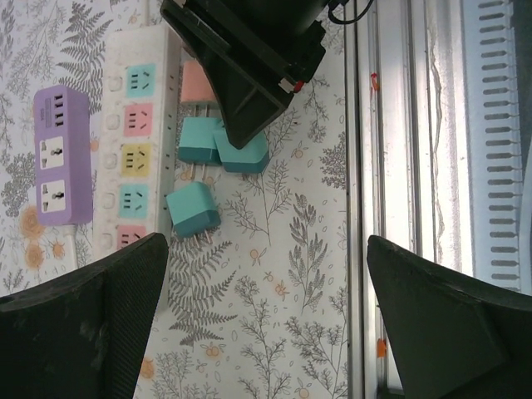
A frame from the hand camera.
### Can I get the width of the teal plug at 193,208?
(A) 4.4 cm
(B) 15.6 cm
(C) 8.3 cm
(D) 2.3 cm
(A) 4.4 cm

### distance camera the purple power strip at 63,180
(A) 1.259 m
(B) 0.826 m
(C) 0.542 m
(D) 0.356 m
(D) 0.356 m

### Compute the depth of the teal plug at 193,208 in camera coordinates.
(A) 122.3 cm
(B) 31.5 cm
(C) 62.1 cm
(B) 31.5 cm

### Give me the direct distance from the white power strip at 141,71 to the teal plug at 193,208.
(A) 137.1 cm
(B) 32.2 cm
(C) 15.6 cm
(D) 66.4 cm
(C) 15.6 cm

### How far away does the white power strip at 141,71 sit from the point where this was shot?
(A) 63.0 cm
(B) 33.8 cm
(B) 33.8 cm

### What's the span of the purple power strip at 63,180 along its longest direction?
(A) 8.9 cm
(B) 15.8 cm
(B) 15.8 cm

